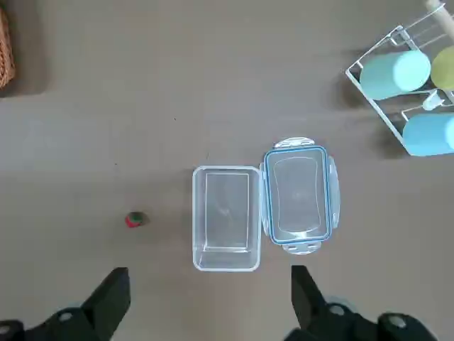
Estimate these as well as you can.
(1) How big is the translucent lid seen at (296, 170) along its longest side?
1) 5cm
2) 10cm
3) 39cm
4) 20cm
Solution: 4
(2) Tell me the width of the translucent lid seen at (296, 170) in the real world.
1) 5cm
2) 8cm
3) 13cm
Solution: 3
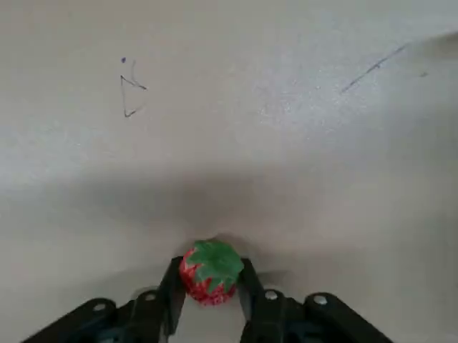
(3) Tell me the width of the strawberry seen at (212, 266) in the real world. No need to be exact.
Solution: 3cm
